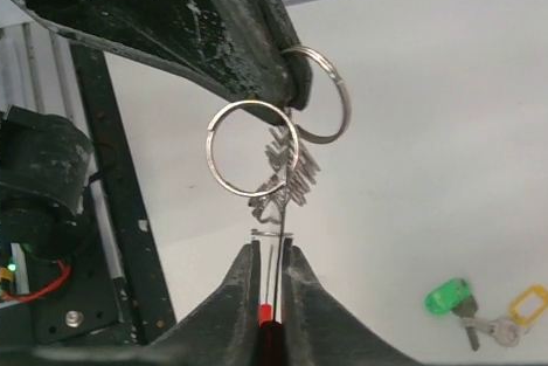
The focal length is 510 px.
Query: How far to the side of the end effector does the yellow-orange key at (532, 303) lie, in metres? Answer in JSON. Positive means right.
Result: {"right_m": 0.243}
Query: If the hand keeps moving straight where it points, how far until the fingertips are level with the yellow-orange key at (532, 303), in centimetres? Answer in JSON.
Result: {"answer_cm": 13.8}
